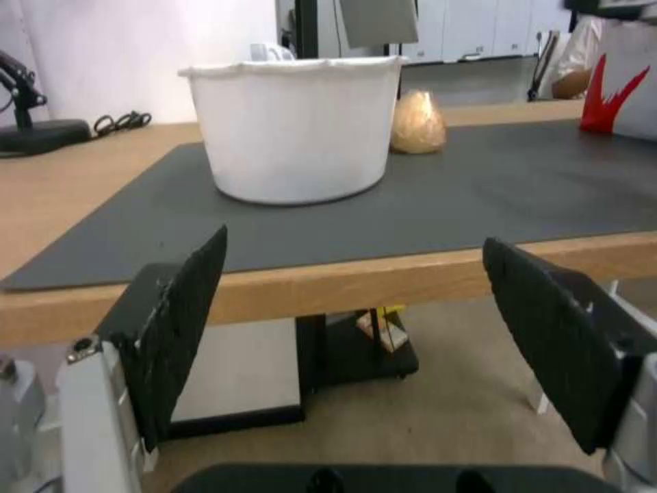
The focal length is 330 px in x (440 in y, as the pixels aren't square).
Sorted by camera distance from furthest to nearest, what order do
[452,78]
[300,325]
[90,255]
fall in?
[452,78] → [300,325] → [90,255]

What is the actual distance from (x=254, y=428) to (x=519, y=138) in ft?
3.26

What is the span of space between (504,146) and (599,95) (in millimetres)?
159

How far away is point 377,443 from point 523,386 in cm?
58.5

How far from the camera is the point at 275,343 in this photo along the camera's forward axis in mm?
1037

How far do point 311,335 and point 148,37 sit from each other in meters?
0.88

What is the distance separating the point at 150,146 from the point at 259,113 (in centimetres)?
40.0

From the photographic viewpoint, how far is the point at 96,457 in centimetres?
6.1

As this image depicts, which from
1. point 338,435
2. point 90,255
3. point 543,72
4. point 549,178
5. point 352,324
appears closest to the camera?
point 90,255

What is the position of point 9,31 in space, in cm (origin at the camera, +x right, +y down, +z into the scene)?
(-66.9, -33.5, 68.8)

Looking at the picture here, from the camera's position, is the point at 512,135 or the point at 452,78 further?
the point at 452,78

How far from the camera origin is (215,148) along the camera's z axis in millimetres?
307

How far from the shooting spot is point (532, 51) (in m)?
2.89

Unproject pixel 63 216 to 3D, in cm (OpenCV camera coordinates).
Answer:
(-26.4, -2.2, 32.6)

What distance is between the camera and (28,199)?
0.37 meters

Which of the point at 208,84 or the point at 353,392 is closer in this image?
the point at 208,84

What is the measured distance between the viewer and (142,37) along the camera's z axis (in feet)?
2.45

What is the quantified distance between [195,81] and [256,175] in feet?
0.26

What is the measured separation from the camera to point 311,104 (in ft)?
0.89

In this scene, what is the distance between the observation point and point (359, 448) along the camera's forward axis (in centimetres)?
104.4

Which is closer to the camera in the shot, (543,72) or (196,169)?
(196,169)

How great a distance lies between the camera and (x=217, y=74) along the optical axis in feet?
0.88

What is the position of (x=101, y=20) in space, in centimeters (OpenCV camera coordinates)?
(-50.8, -37.6, 73.2)
